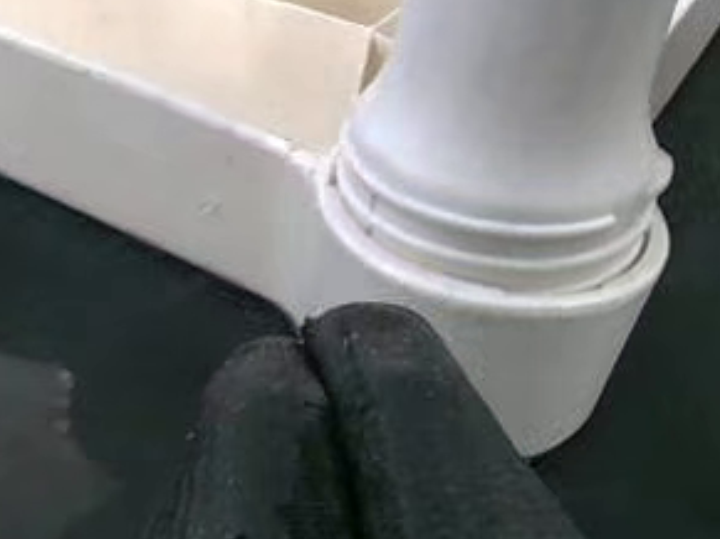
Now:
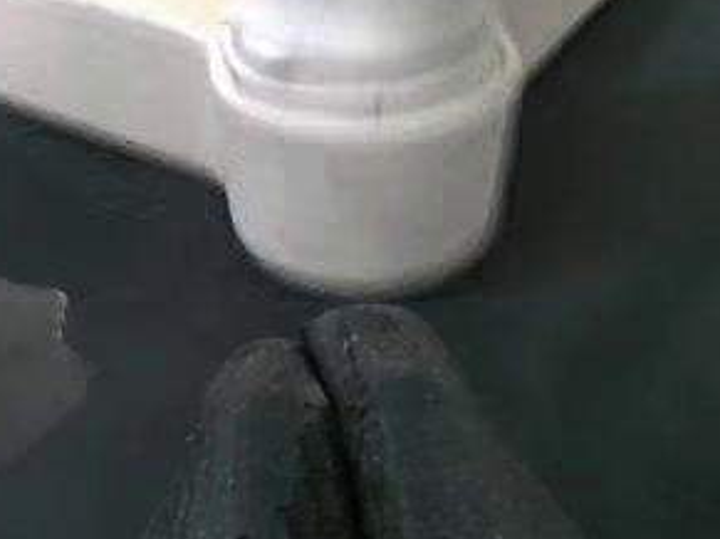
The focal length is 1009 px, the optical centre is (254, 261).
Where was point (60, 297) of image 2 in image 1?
[64, 378]
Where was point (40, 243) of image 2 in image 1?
[36, 313]
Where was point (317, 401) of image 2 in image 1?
on the gripper
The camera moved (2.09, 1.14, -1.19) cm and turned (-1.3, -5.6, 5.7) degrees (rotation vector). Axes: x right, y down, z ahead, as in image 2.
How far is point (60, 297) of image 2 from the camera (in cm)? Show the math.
In image 1: (64, 378)
Lens distortion: small
With the camera's turn undone = (64, 378) rotated by (1.3, 5.6, -5.7) degrees = (176, 367)
Parallax in x = 176 − 60 = 116 px
Pixels from centre = 176 − 254 = -78 px
Depth = (focal length × move right − pixels from centre × move ahead) / parallax = (1009 × 2.09 − (-78) × (-1.19)) / 116 = (2108.81 − 92.82) / 116 = 2015.99 / 116 = 17.4 cm
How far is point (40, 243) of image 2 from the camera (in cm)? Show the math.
In image 1: (36, 313)
Lens distortion: small
With the camera's turn undone = (36, 313) rotated by (1.3, 5.6, -5.7) degrees = (142, 306)
Parallax in x = 142 − 40 = 102 px
Pixels from centre = 142 − 254 = -112 px
Depth = (focal length × move right − pixels from centre × move ahead) / parallax = (1009 × 2.09 − (-112) × (-1.19)) / 102 = (2108.81 − 133.28) / 102 = 1975.53 / 102 = 19.4 cm
